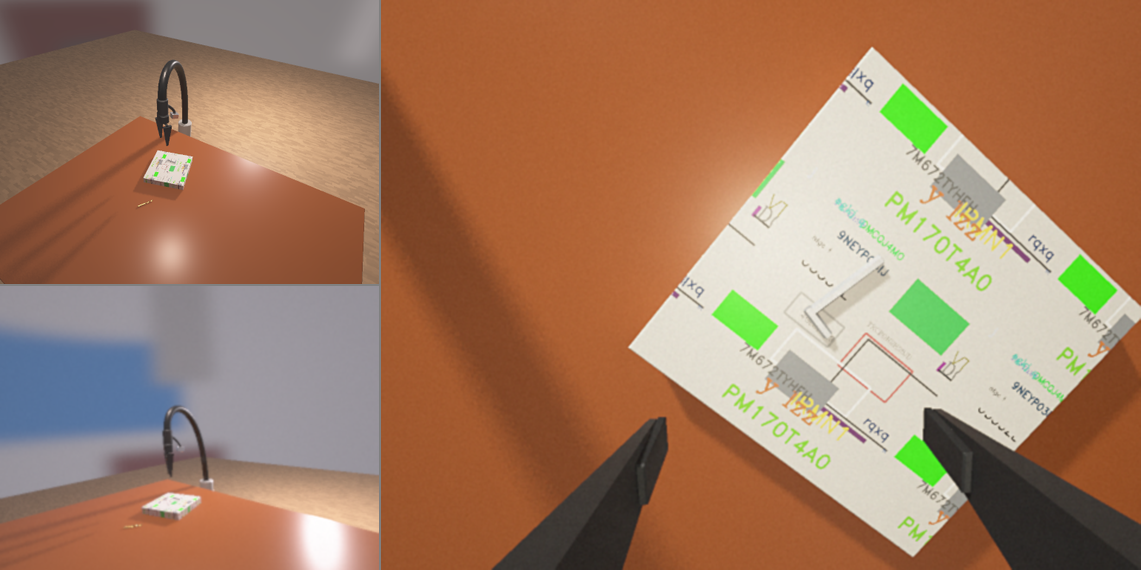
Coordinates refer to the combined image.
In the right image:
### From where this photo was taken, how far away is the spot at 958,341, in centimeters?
24.4 centimeters

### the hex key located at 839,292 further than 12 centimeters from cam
Yes

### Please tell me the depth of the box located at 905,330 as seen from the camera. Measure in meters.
0.241 meters

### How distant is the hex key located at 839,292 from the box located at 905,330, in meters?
0.046 meters

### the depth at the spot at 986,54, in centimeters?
24.9 centimeters

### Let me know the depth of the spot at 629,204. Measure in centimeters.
25.2 centimeters

